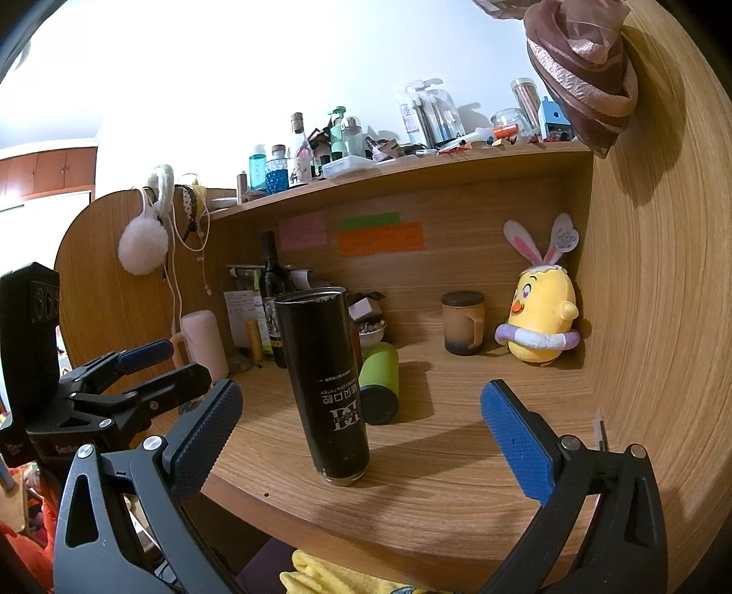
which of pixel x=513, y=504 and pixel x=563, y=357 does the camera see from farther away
pixel x=563, y=357
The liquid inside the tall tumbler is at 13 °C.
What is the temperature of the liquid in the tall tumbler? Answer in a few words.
13 °C
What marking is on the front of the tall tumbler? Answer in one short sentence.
It has white lettering printed on it.
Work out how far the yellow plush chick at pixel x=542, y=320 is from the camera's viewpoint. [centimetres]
39.4
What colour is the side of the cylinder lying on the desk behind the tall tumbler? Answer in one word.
Green
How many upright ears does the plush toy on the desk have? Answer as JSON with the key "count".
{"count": 2}
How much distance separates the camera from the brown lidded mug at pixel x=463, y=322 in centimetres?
51.8
